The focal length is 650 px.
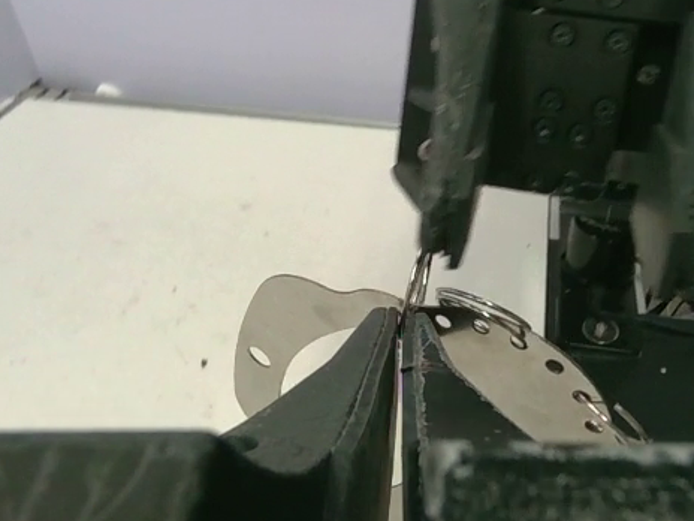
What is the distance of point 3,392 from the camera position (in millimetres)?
545

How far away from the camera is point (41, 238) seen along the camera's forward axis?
69.5cm

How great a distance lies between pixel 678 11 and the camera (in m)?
0.16

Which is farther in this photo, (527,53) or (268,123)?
(268,123)

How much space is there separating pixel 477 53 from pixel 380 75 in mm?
738

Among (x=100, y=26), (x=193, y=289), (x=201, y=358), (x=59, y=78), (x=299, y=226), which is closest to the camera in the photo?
(x=201, y=358)

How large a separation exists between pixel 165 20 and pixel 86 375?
1.732ft

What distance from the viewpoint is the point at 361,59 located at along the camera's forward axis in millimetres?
839

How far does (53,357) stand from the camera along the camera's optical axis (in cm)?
57.0

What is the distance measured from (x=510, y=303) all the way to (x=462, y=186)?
47.2cm

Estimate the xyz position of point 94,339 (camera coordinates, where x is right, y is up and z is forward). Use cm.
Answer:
(-21.3, -6.7, 58.2)

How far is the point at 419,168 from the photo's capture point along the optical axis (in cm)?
17.6

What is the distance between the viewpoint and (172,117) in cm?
87.1

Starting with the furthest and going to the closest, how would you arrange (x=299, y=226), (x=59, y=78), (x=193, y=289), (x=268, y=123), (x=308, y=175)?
(x=59, y=78), (x=268, y=123), (x=308, y=175), (x=299, y=226), (x=193, y=289)

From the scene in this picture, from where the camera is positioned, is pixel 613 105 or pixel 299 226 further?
pixel 299 226

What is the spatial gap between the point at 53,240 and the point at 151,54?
1.160ft

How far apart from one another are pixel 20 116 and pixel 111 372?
50.3 centimetres

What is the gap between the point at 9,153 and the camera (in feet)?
2.71

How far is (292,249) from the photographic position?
653 millimetres

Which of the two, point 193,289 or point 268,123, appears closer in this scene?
point 193,289

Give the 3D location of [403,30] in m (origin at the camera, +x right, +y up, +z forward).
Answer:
(0.072, 0.286, 0.799)

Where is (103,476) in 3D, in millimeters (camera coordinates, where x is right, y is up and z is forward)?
(-12, -11, 34)

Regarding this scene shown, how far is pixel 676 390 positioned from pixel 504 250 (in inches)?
8.31
